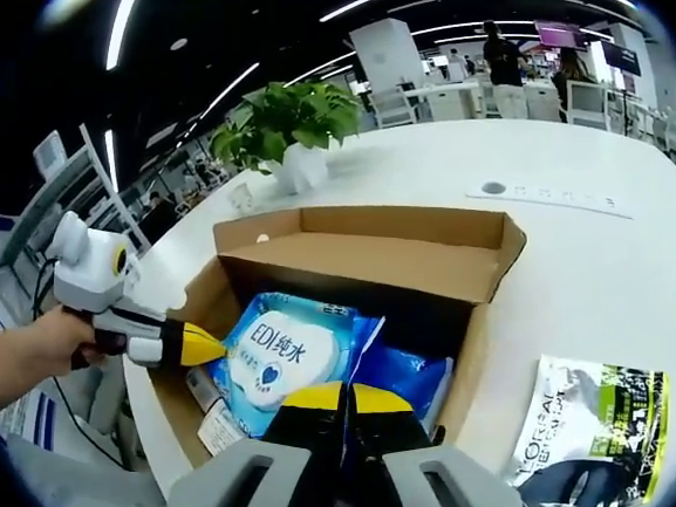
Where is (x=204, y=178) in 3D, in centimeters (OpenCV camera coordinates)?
(-300.1, -171.8, 482.9)

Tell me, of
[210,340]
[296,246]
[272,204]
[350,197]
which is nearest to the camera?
[210,340]

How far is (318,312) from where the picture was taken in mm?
175

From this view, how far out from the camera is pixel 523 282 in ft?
0.621

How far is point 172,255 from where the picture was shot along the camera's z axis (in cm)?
75.4

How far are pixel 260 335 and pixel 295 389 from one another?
6.9 cm

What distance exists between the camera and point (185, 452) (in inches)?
3.49

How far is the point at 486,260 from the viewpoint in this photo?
177 millimetres

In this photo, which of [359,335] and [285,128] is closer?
[359,335]

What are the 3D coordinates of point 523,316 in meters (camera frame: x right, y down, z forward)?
(0.159, 0.052, 0.165)

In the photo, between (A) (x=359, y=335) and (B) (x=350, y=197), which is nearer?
(A) (x=359, y=335)

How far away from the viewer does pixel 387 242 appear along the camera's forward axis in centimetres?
26.7

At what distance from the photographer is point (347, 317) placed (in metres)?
0.159

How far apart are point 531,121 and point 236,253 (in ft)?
3.057

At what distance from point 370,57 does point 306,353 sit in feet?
18.924

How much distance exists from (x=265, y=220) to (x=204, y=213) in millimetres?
921

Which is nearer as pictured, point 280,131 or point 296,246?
point 296,246

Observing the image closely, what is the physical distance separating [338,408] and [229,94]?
266.41 inches

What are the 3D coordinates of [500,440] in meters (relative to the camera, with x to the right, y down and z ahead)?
(0.108, 0.123, 0.102)

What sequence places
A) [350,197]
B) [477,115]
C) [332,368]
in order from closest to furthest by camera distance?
[332,368] → [350,197] → [477,115]

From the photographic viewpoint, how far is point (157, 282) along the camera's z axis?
2.022 feet

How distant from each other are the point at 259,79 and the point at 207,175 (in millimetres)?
2627

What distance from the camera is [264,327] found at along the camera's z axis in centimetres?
19.5
